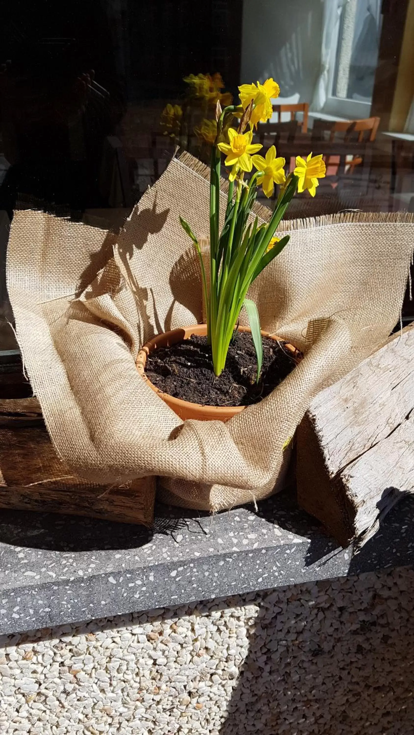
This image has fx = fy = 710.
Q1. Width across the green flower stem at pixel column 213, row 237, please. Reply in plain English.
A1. Close to 0.9 centimetres.

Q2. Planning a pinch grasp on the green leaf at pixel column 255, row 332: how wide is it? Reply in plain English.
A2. Roughly 1.1 centimetres.

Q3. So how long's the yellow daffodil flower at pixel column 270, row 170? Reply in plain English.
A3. Around 5.5 centimetres, longest side.

